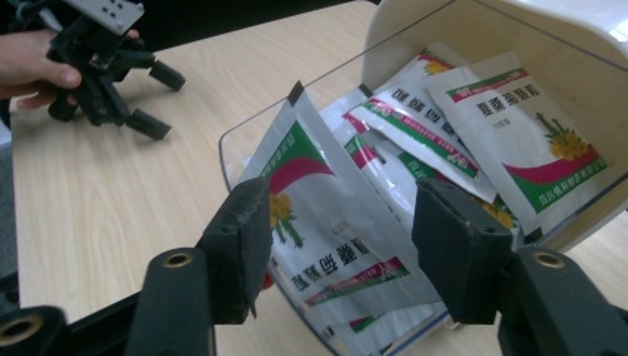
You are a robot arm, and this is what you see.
[INFO] more remote of the point at (530, 263) and the point at (359, 318): The point at (359, 318)
[INFO] the point at (470, 160) z-depth: 0.137 metres
[INFO] camera-to-point at (485, 195) distance: 0.128 metres
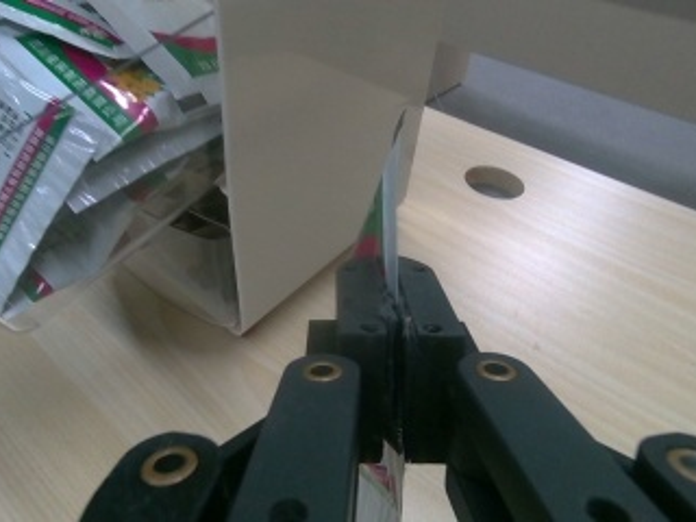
[INFO] more remote of the point at (148, 218) and the point at (292, 214): The point at (292, 214)
[INFO] the point at (192, 216) z-depth: 0.194 metres
[INFO] camera-to-point at (105, 216) distance: 0.149 metres
